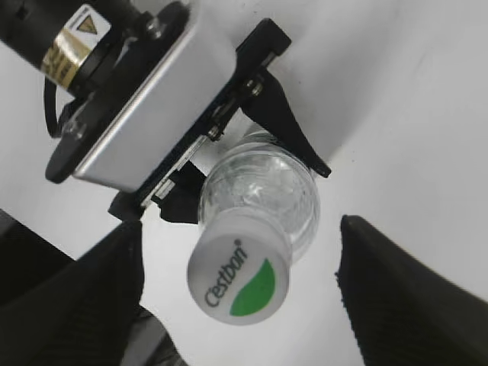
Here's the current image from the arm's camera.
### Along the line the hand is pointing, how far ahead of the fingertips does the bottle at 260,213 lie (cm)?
0.8 cm.

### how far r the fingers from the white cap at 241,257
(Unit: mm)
11 mm.

